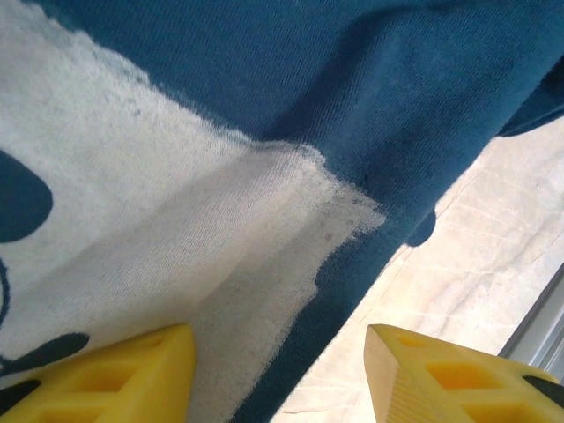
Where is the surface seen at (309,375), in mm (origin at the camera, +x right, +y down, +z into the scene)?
(12, 57, 121)

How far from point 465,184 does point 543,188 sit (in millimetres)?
67

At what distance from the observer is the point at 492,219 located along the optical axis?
0.16 metres

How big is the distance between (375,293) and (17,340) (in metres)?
0.11

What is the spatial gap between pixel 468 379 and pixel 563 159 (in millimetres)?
180

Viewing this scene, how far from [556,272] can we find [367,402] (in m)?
0.15

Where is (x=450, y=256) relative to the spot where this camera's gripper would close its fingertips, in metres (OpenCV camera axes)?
(0.076, -0.016, 0.059)

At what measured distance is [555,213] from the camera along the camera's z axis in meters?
0.19

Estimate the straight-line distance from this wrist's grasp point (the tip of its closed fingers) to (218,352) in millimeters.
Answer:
18

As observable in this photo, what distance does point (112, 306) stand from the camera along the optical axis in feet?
0.26

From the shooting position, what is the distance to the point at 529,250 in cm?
18.2

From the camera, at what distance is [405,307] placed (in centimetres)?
14.1

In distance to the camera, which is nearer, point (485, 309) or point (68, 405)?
point (68, 405)

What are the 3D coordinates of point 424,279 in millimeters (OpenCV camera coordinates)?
(62, 28, 145)

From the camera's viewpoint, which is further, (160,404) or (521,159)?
(521,159)

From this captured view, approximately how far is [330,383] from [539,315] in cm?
14.9

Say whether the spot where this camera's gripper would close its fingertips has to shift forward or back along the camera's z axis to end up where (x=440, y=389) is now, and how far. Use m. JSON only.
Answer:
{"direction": "back", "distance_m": 0.032}

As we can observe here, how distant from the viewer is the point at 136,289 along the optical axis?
0.08 meters

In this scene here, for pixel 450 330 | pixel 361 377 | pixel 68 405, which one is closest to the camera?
pixel 68 405

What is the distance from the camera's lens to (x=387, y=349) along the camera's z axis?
0.08m

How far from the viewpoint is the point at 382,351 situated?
8.0 cm

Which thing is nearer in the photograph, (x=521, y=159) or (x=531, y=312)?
(x=521, y=159)

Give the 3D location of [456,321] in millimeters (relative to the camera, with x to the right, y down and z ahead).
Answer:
(82, 50, 158)

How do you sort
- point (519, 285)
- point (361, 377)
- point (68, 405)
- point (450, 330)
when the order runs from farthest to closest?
1. point (519, 285)
2. point (450, 330)
3. point (361, 377)
4. point (68, 405)

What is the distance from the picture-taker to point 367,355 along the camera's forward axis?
0.09 meters

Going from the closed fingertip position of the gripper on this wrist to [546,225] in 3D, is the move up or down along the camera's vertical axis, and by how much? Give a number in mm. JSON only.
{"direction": "up", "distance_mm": 28}

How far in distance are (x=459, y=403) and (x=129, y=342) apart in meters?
0.07
